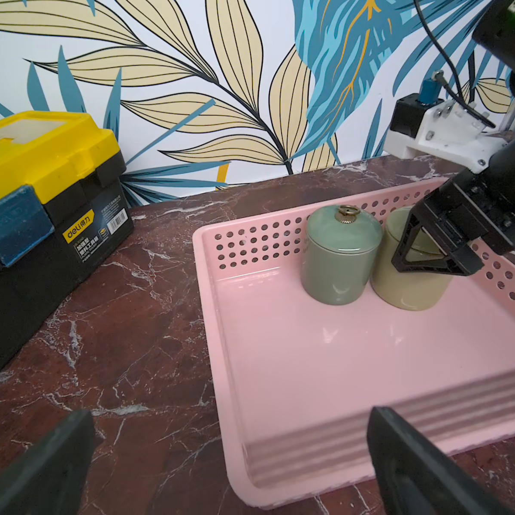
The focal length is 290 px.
What's the depth of the yellow-green tea canister at (407, 289) in this frame in mm? -> 316 mm
Teleop check — nudging the hand 490 mm forward, would it still be short of the green tea canister at (337, 259)? Yes or no? -> no
Find the left/right offset of the green tea canister at (337, 259) relative to the tips of the gripper. In mm, please. -> right by 113 mm
In this wrist-cam shot, is the yellow-green tea canister at (407, 289) on the left or the right side of the fingers? -> right
